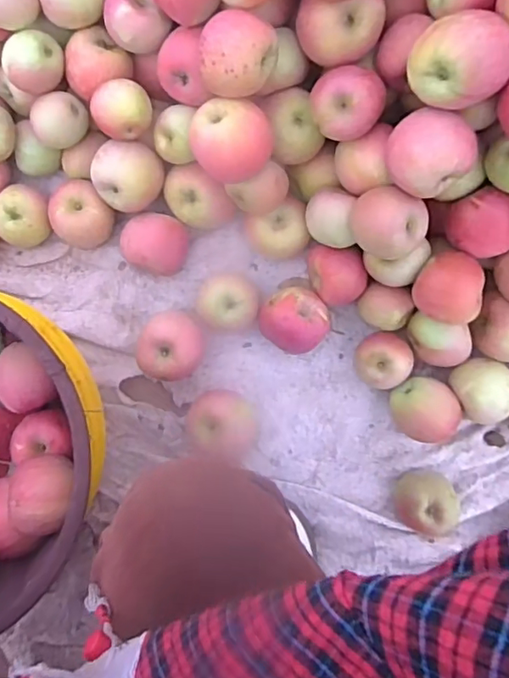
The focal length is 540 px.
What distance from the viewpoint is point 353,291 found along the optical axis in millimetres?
652

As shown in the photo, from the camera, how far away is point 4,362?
0.622 metres

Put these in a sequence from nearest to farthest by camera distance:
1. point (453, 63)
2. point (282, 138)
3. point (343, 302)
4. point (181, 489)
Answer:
point (181, 489), point (453, 63), point (282, 138), point (343, 302)

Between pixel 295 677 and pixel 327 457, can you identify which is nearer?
pixel 295 677

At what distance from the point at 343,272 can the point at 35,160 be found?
41.2 centimetres

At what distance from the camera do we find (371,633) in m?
0.213

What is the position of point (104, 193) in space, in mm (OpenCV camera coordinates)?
(-180, -175, 615)

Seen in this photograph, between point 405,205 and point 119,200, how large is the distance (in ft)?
1.064

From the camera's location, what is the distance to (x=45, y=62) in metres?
0.550

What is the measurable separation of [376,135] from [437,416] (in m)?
0.328

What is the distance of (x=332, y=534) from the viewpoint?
2.365 ft

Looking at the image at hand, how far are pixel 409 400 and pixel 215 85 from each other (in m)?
0.420

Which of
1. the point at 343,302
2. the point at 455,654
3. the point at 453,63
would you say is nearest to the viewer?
the point at 455,654

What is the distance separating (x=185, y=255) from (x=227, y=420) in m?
0.212

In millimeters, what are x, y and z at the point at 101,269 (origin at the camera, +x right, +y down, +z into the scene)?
(-207, -95, 702)

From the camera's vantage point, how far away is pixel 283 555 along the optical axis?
39.1 cm

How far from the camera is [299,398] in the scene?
2.338ft

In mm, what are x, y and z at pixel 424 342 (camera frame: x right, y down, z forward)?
(198, 1, 657)

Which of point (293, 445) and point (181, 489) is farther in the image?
point (293, 445)

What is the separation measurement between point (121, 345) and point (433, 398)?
0.388 meters

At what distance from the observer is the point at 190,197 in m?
0.620

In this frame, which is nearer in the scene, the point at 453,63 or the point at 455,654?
the point at 455,654

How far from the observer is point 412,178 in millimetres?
500
